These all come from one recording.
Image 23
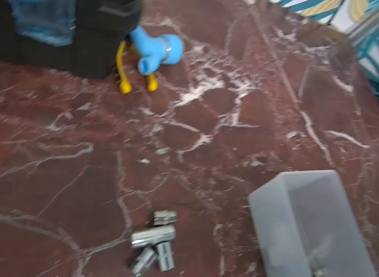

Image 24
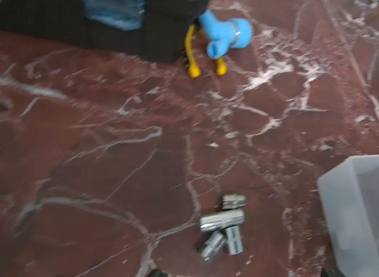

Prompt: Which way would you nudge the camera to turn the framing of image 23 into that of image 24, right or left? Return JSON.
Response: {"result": "left"}

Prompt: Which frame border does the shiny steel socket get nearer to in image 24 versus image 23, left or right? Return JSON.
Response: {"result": "right"}

